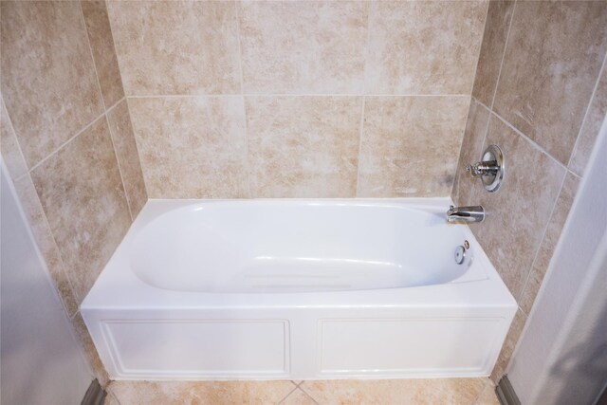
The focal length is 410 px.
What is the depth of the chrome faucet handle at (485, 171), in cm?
148.1
